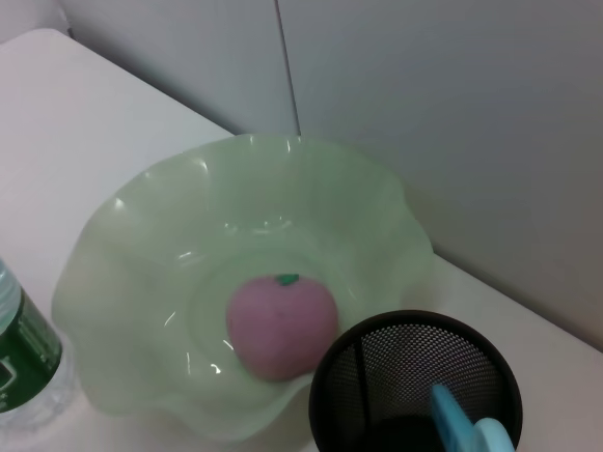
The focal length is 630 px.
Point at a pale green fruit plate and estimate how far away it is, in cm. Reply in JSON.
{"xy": [239, 208], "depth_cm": 44.4}
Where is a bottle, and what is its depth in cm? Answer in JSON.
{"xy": [37, 382], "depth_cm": 34.4}
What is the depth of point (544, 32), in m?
0.265
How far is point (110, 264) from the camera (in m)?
0.393
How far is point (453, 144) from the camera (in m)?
0.349
